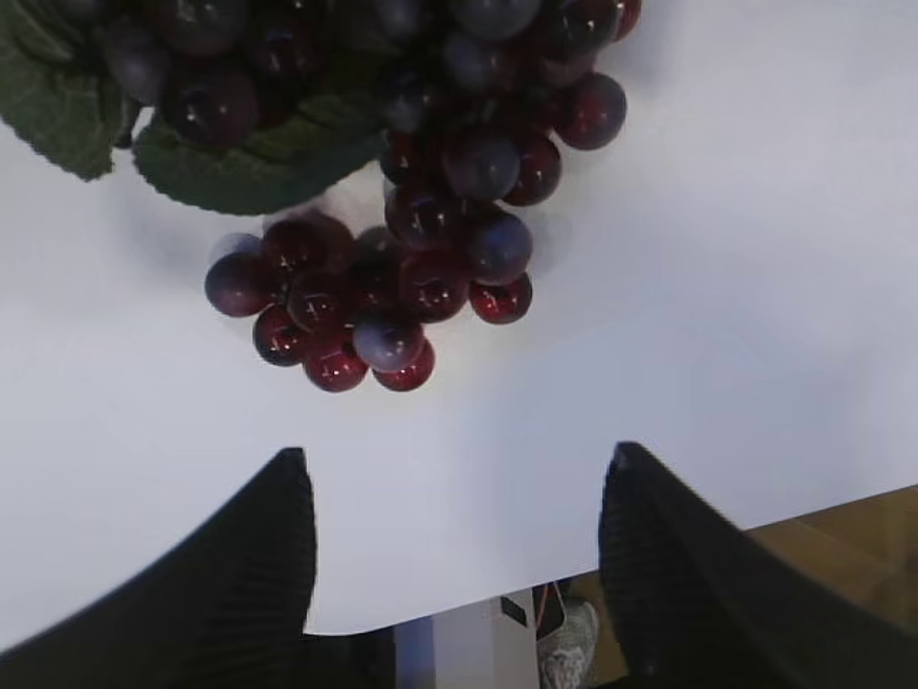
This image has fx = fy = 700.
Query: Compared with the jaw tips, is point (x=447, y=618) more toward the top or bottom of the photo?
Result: Point (x=447, y=618) is nearer the bottom of the photo than the jaw tips.
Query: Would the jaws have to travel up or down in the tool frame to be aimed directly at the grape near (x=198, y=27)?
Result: Move up.
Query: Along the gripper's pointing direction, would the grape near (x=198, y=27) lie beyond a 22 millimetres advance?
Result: yes
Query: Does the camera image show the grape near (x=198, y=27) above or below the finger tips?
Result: The grape near (x=198, y=27) appears above the finger tips in the camera image.
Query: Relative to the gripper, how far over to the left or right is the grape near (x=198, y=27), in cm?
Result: My estimate is 4.7 centimetres to the left.
